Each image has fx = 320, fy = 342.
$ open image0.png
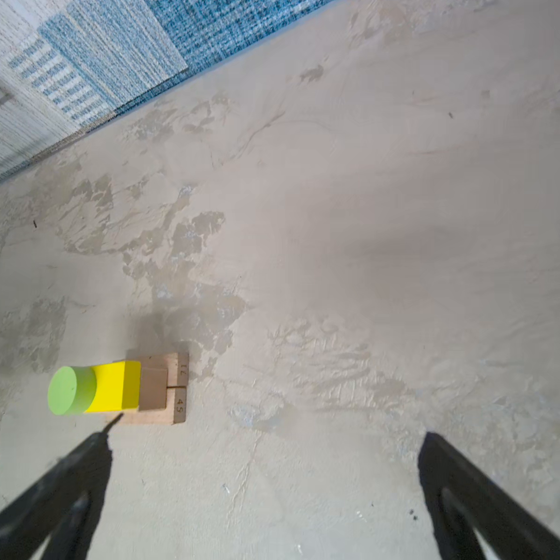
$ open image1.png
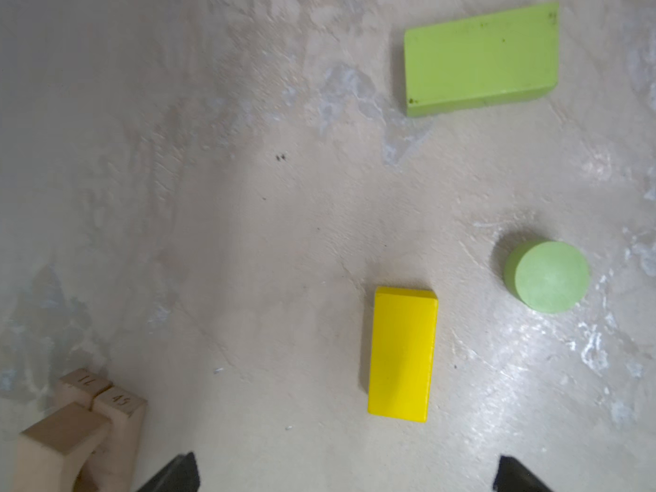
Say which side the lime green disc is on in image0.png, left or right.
left

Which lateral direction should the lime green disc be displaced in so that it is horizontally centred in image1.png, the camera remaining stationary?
left

